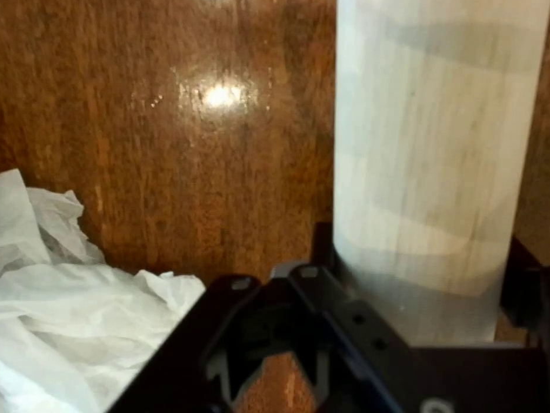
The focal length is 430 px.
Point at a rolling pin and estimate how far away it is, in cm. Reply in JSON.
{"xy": [439, 46], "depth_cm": 10.0}
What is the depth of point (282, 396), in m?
0.212
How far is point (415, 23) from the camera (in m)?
0.100
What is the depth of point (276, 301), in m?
0.117
